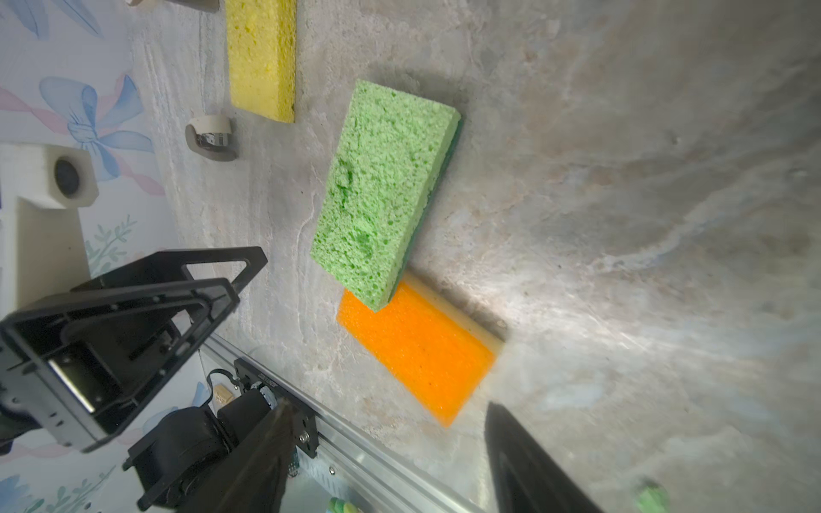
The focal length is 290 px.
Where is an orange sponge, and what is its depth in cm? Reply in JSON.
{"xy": [426, 340], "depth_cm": 19.1}
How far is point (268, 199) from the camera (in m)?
0.301
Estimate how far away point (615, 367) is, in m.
0.143
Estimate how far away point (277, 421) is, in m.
0.085
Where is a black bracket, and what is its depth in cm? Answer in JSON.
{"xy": [306, 437], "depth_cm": 36.0}
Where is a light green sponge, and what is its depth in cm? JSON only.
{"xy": [397, 129], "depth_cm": 16.1}
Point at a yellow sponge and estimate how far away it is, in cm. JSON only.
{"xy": [261, 22], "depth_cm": 21.6}
